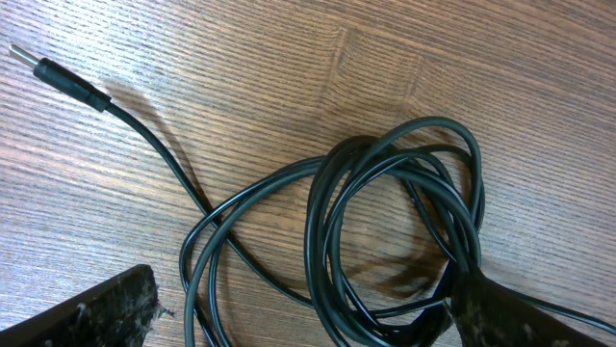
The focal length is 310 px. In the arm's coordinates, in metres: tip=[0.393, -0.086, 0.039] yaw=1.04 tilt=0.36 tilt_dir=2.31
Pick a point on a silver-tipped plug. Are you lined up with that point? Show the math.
Silver-tipped plug: pixel (17, 53)
Going straight down, the gripper lands at: (294, 234)
Gap right in the image: about -0.104 m
Gap up in the image: about 0.075 m
Image right, in the arm's axes = (cos(yaw), sin(yaw)) = (cos(1.04), sin(1.04)) = (0.506, 0.862)
Image up, in the arm's axes = (-sin(yaw), cos(yaw)) = (-0.862, 0.506)
Move = gap right * image right + gap up * image up = -0.104 * (0.506, 0.862) + 0.075 * (-0.862, 0.506) = (-0.117, -0.052) m
Goal = tip + move = (0.393, -0.086) + (-0.117, -0.052) = (0.276, -0.138) m
Distance to move = sqrt((-0.117)^2 + (-0.052)^2) = 0.128 m
Lined up (within 0.02 m)? 0.128 >= 0.02, so no
